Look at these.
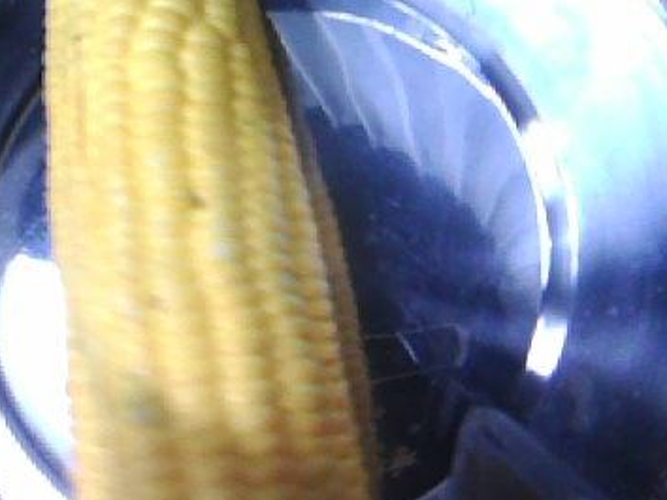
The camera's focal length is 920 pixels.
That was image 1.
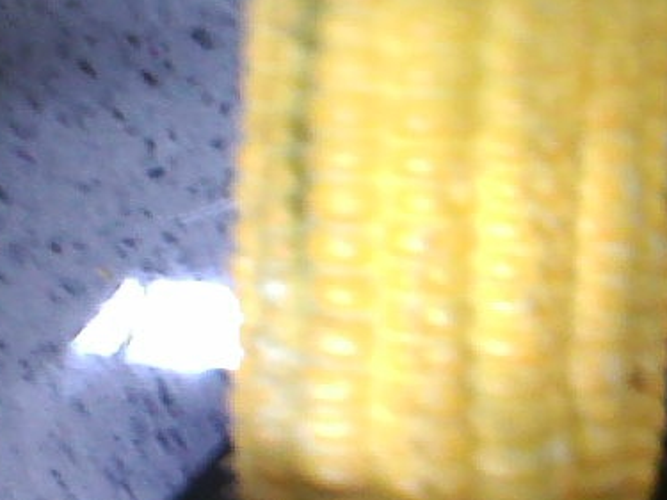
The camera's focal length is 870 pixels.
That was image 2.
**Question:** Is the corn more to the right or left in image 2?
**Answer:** right

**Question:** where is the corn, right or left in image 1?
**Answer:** left

